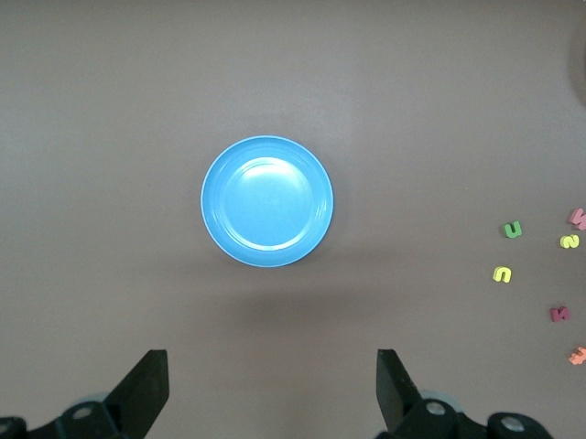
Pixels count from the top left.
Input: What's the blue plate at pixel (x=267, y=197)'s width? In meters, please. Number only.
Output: 0.197
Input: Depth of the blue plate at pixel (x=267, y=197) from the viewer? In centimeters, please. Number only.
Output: 54.7
